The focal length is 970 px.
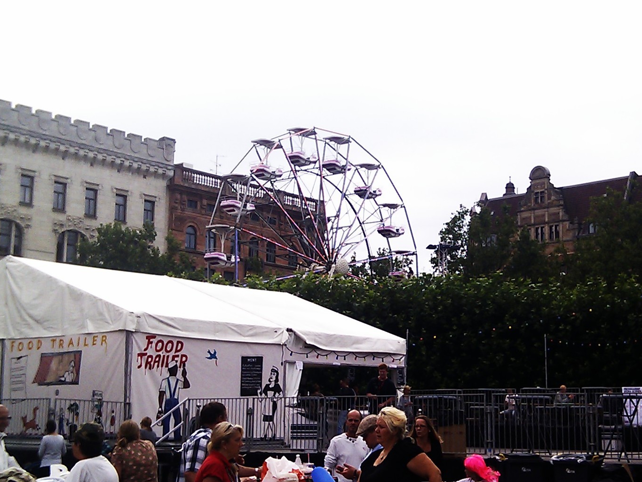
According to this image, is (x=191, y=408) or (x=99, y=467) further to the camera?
(x=191, y=408)

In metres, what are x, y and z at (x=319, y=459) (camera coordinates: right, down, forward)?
(-0.01, 3.82, 17.12)

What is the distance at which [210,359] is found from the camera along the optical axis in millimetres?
19849

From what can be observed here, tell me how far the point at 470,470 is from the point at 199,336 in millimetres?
12087

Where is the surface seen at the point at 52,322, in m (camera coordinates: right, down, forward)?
(-5.33, 1.61, 19.81)

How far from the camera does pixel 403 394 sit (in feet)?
60.6

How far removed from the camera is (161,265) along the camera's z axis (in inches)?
2202

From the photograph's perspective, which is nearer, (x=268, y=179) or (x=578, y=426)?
(x=578, y=426)

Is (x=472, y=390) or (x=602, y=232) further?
(x=602, y=232)

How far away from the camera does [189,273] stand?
181ft

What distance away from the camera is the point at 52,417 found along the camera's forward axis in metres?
19.3

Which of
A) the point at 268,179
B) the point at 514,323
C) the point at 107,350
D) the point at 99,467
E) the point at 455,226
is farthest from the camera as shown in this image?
the point at 455,226

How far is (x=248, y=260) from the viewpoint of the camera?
6400 cm

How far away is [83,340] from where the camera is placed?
19.3m

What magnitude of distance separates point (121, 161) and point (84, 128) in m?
3.11

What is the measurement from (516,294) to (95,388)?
13340 millimetres

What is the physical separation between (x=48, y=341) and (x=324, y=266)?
26.8m

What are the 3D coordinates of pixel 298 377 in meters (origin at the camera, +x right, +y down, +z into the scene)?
(-0.49, 3.01, 21.52)

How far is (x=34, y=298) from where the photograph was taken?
20319mm

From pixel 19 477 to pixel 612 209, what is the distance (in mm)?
46011

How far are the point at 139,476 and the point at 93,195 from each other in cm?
5584

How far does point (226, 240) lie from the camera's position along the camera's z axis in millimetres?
64689

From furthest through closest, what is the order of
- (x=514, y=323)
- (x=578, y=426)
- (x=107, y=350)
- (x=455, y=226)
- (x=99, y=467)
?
(x=455, y=226) > (x=514, y=323) > (x=107, y=350) > (x=578, y=426) > (x=99, y=467)
